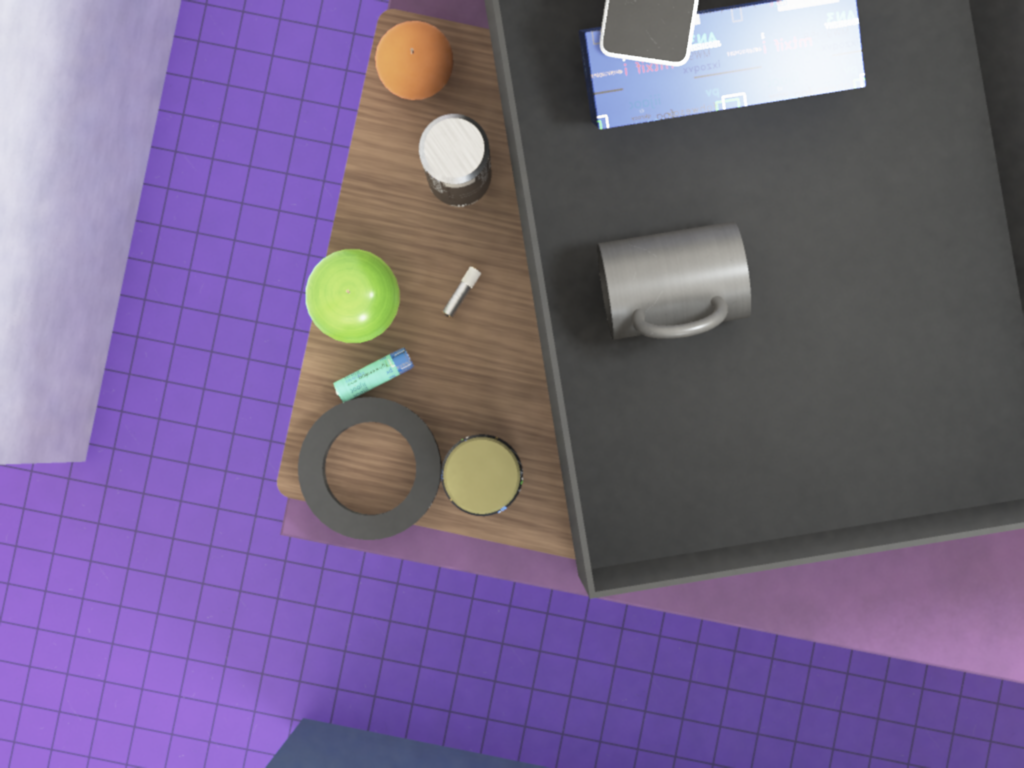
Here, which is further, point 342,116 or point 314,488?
point 342,116

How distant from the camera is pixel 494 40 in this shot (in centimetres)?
136.3

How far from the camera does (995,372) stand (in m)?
1.46

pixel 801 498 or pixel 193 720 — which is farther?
pixel 193 720

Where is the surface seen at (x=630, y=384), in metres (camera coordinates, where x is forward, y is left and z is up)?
(1.455, -0.097, 0.000)

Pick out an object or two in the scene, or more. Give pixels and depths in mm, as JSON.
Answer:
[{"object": "mug", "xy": [674, 282], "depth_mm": 1380}]

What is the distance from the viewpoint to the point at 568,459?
123.5 centimetres

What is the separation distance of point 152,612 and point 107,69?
659 millimetres

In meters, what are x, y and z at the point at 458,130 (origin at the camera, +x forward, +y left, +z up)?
(1.329, 0.040, 0.190)

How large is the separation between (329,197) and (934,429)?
94.2 cm

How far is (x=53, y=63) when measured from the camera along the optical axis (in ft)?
5.57

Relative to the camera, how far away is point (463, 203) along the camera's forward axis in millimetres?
1441

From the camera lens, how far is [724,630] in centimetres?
213.7

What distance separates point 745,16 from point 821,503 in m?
0.40

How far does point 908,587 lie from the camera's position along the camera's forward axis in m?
1.45

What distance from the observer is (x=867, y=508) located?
1451 millimetres

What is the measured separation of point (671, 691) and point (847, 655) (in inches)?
8.54
